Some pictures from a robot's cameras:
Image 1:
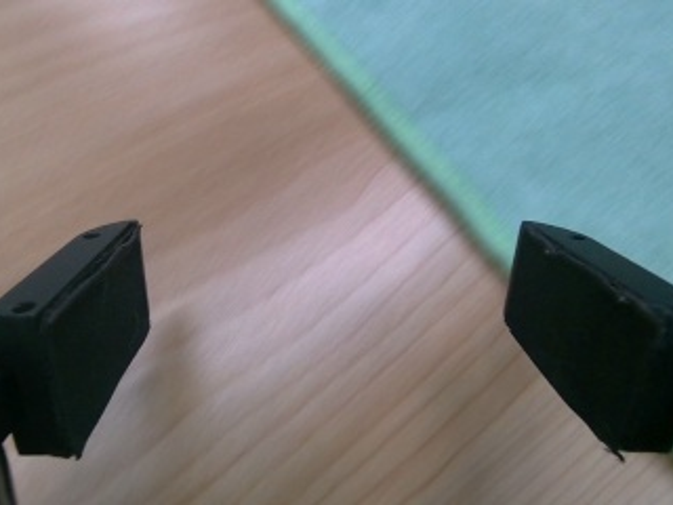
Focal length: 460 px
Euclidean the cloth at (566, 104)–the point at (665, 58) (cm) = 5
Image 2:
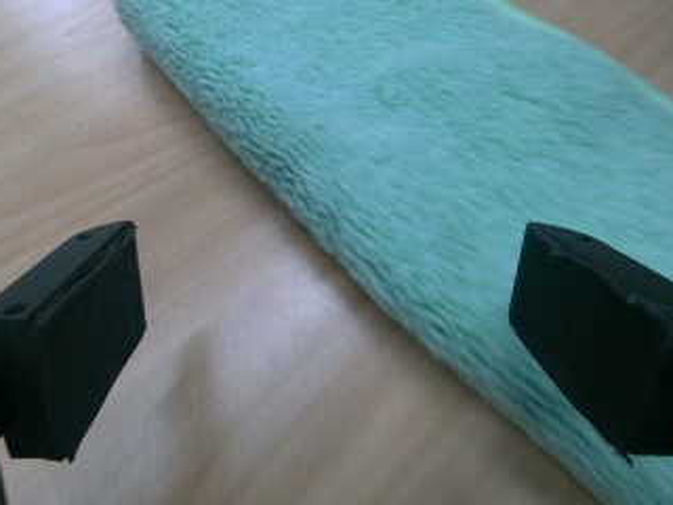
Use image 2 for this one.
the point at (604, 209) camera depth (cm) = 14
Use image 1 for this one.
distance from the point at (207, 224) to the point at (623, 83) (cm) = 16
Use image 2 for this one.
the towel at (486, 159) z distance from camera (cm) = 15
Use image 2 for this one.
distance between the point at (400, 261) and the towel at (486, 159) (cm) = 5
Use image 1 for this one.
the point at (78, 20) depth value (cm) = 16
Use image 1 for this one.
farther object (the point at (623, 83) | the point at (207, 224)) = point at (623, 83)
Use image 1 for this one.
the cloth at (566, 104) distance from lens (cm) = 16
